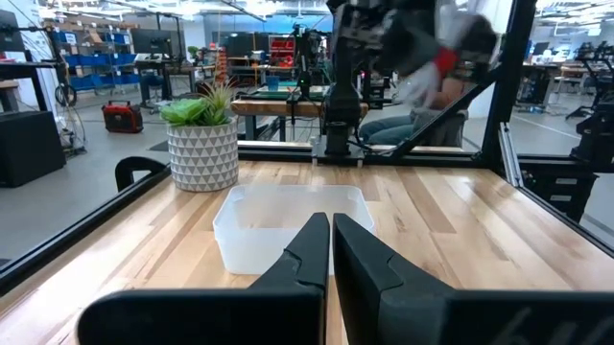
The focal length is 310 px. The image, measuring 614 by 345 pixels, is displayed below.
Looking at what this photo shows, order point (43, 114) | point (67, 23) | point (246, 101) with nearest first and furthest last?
point (246, 101)
point (43, 114)
point (67, 23)

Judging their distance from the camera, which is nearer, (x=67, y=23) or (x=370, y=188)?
(x=370, y=188)

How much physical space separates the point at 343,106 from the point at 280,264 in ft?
2.199

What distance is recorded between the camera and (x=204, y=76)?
469.7cm

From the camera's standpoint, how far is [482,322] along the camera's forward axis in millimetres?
36

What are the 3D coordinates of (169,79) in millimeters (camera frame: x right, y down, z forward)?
(-2112, -1445, 4665)

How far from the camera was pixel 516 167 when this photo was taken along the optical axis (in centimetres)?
66.3

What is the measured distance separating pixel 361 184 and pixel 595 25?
5.273m

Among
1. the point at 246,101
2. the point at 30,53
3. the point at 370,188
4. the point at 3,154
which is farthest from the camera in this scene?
the point at 30,53

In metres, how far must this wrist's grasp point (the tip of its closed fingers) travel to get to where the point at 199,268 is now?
0.323

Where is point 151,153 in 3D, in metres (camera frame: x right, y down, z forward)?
(-1.742, -0.230, 3.406)

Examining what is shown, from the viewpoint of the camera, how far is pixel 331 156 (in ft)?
2.443

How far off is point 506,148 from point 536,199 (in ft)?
0.513

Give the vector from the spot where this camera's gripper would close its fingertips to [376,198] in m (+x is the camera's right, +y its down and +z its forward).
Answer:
(0.115, 0.026, 0.471)

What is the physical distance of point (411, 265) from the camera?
69mm

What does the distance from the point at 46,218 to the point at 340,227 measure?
8.863 feet

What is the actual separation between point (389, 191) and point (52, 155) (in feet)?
11.205

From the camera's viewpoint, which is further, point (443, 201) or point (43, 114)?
point (43, 114)

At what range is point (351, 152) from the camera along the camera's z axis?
29.74 inches

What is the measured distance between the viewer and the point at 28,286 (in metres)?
0.344

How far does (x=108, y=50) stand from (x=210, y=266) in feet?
17.769

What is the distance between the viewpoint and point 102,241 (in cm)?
42.9

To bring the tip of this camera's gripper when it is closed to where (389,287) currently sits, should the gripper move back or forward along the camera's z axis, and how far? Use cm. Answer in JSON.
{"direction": "back", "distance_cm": 5.0}

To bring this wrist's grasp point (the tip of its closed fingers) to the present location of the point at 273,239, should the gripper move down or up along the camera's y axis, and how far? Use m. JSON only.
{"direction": "down", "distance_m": 0.054}

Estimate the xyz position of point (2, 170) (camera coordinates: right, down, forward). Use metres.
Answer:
(-2.516, -0.037, 2.523)

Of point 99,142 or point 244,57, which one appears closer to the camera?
point 99,142

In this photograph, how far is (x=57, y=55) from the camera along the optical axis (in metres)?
3.487
